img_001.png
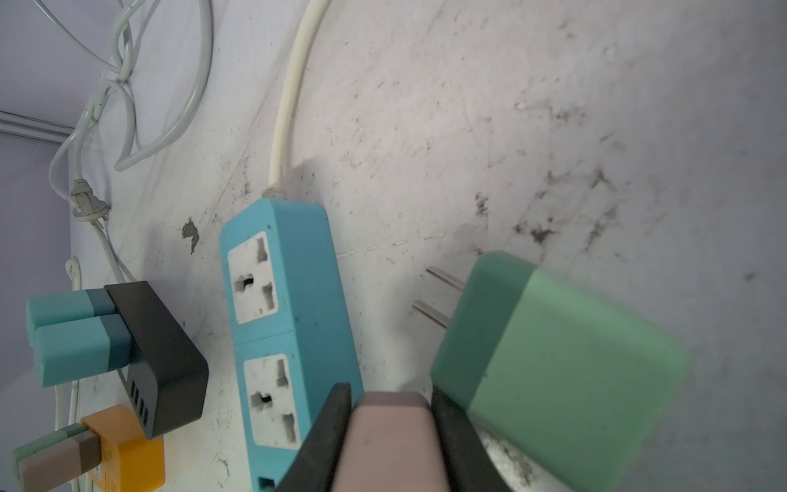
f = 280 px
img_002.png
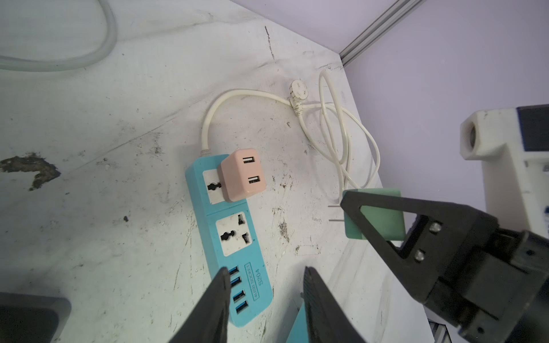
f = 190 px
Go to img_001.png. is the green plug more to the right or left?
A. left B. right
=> B
